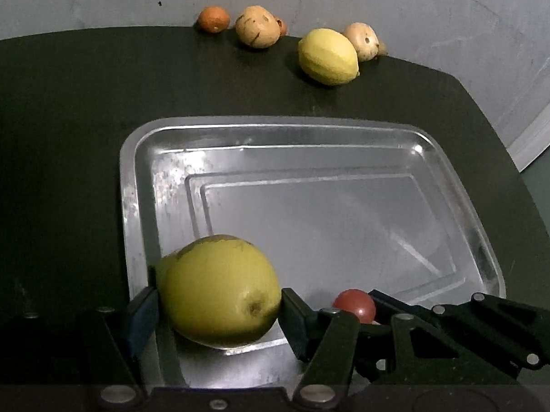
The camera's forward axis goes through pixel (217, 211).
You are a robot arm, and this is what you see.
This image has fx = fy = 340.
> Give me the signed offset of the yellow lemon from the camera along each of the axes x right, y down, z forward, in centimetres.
(8.6, -14.4, 28.4)
